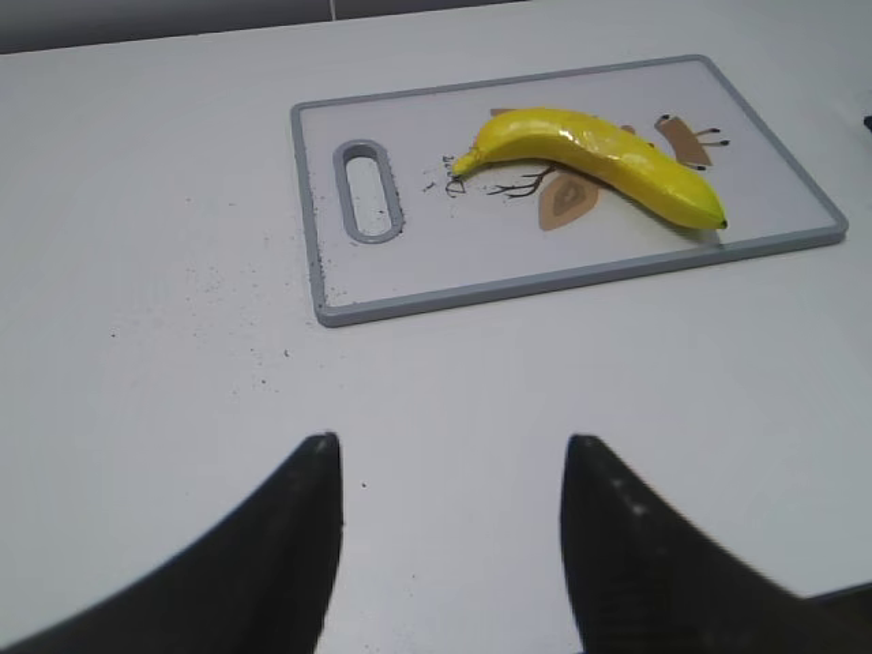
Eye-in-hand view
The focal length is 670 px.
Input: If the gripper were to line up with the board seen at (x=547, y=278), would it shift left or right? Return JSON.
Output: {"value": "right"}
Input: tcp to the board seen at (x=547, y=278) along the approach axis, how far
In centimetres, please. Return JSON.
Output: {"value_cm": 30.6}
